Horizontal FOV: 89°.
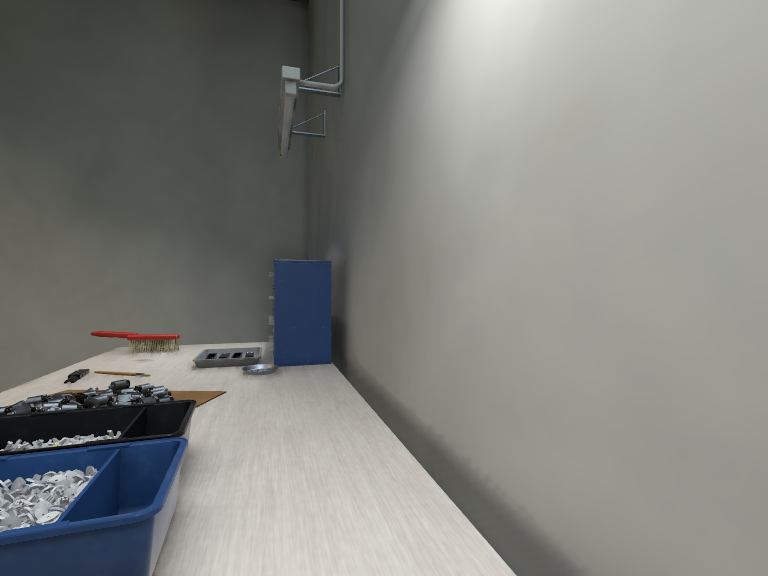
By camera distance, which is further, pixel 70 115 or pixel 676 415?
pixel 70 115

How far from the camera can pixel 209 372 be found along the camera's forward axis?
1021 millimetres

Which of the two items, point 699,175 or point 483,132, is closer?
point 699,175

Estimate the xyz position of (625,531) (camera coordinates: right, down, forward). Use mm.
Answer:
(155, 157, 252)

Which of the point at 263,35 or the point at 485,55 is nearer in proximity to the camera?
the point at 485,55

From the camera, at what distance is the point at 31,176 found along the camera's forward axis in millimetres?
1883

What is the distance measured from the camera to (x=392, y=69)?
0.726 m

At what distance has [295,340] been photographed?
1.107m

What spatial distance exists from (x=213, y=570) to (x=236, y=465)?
187 millimetres

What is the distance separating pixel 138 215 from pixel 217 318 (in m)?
0.655

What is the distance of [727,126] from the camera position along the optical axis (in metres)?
0.196

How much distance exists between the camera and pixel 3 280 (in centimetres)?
185.1

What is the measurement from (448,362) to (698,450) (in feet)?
0.995

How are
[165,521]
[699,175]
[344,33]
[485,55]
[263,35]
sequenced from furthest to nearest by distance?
[263,35], [344,33], [485,55], [165,521], [699,175]

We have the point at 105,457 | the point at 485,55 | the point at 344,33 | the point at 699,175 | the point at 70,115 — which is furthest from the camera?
the point at 70,115

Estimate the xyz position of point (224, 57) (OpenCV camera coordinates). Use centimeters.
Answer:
(-86.6, -125.2, 212.9)

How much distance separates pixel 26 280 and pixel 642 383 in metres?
2.486

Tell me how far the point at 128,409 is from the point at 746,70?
0.652 m

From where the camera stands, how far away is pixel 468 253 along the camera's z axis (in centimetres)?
45.0

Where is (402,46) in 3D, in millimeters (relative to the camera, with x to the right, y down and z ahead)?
(32, -414, 672)

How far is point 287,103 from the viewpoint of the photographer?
3.809 ft

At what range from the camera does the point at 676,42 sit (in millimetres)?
221

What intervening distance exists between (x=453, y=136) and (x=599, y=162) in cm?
24.6
